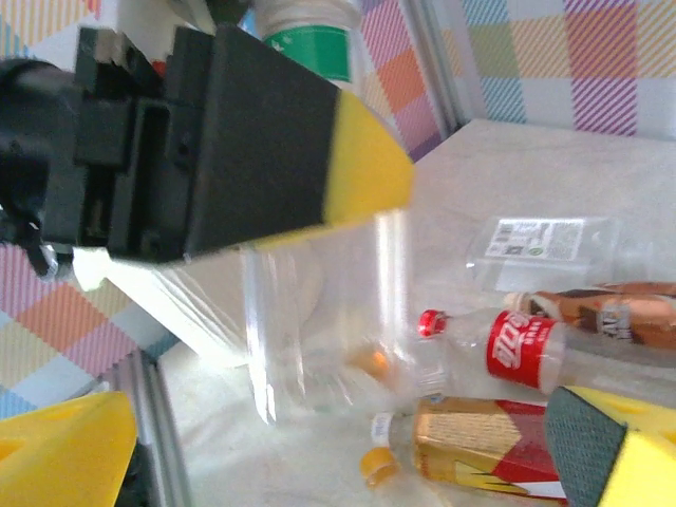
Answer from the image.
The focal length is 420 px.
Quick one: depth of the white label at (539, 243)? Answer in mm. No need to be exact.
420 millimeters
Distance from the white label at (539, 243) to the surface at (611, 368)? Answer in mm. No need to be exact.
142 millimeters
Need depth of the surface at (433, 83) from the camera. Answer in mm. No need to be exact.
789 millimeters
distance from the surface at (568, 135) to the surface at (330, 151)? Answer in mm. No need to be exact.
640 millimeters
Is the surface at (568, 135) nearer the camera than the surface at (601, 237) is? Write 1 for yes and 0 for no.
0
